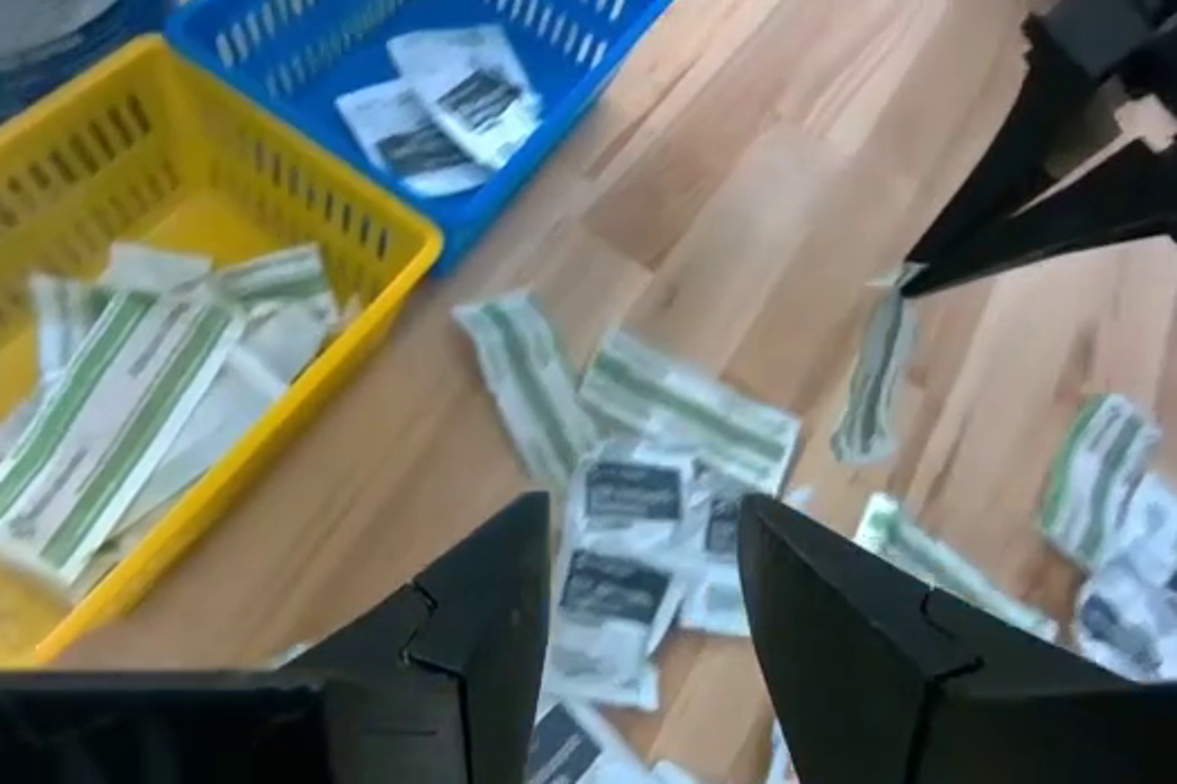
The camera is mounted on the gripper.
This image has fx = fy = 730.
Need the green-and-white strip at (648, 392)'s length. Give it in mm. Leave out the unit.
83

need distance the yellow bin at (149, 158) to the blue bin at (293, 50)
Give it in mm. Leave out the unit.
68

